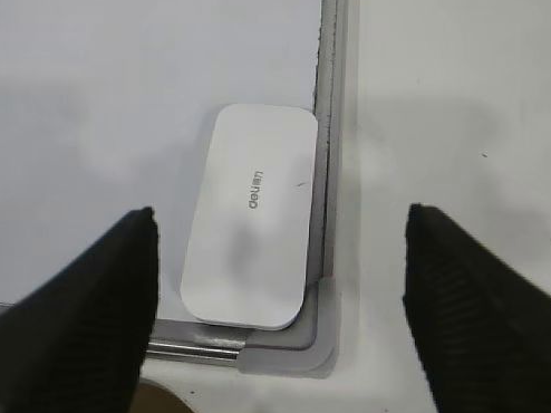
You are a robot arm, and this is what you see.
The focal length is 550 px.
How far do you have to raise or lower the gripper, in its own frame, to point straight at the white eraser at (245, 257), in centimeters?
Down: 10.0 cm

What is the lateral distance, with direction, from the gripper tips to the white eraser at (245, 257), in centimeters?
Left: 1.5 cm

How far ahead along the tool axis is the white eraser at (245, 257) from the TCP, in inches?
4.9 in

